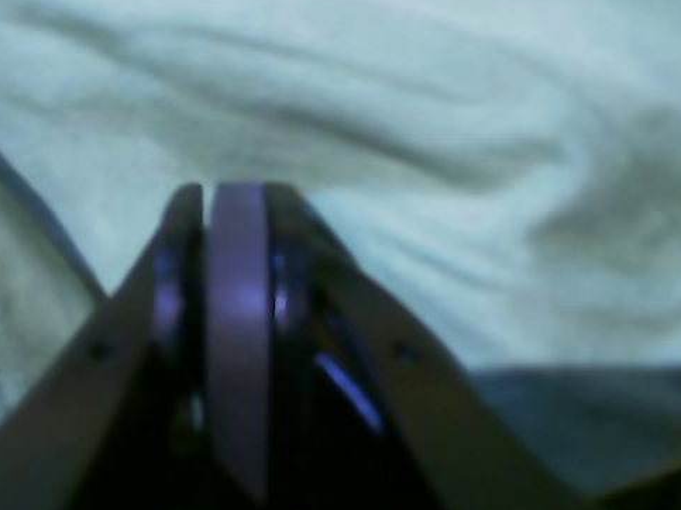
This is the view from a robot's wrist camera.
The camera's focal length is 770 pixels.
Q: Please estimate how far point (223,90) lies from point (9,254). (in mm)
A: Roughly 42 millimeters
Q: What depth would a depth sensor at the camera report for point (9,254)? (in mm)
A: Roughly 114 millimeters
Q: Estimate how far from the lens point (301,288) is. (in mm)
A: Roughly 93 millimeters
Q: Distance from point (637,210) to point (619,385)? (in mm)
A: Roughly 25 millimeters
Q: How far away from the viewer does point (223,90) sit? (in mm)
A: Roughly 116 millimeters
